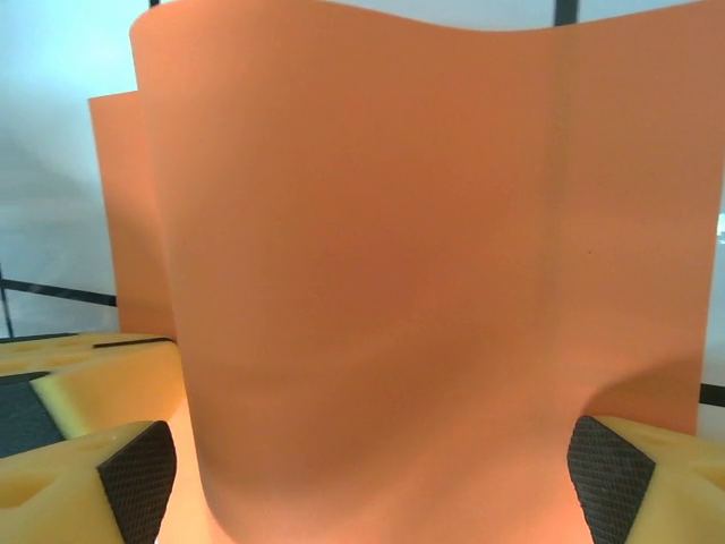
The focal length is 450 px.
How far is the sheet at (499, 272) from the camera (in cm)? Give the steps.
Physical size ≈ 12.6 cm
Edge pixels: (165, 272), (709, 272)
Apparent size = 709 − 165 = 544 px
Depth = focal length × physical size / apparent size = 450 × 12.6 / 544 = 10.4 cm
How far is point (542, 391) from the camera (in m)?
0.095
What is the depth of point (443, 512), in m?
0.112
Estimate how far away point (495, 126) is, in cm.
8.7
